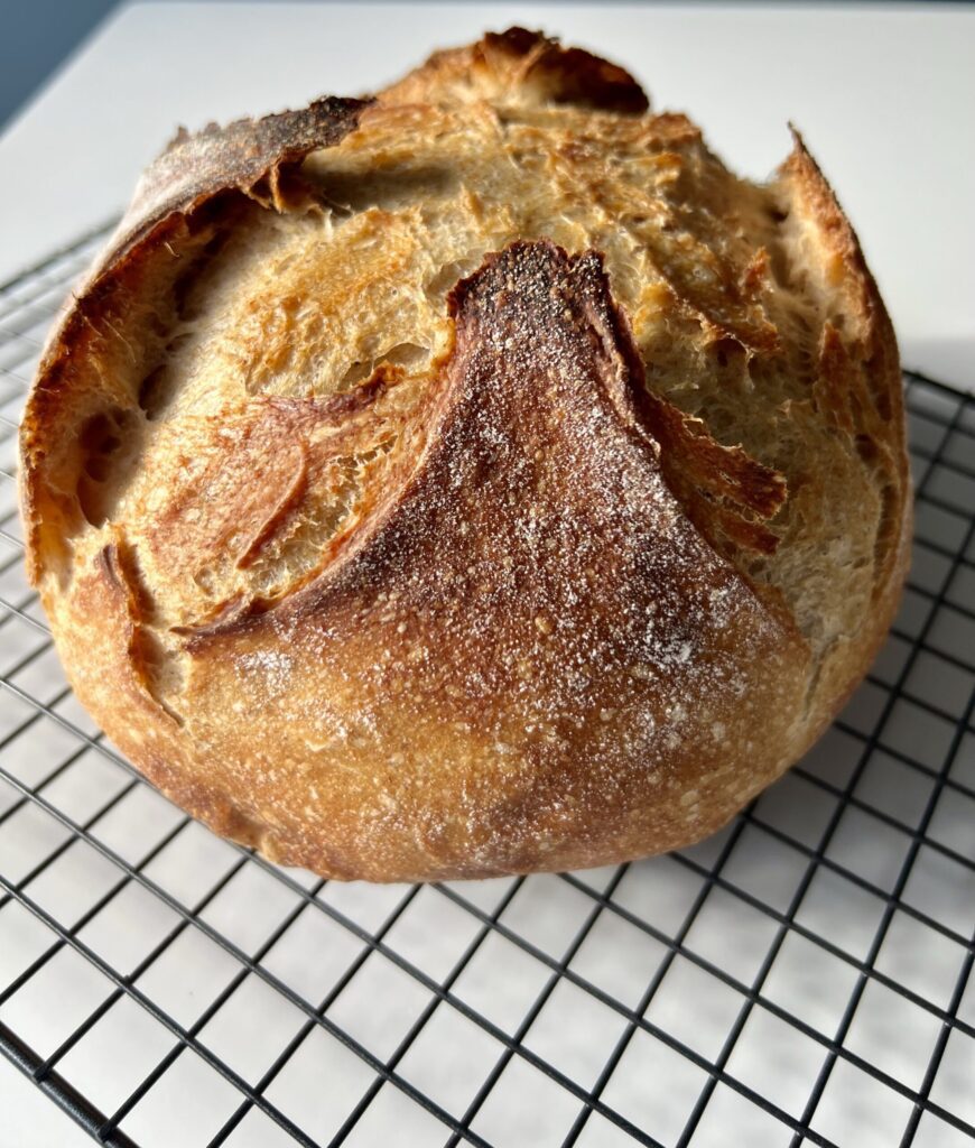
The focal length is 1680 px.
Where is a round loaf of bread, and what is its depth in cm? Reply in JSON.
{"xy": [469, 477], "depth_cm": 37.0}
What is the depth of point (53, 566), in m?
0.412
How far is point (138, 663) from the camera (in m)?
0.388
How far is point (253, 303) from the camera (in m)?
0.402
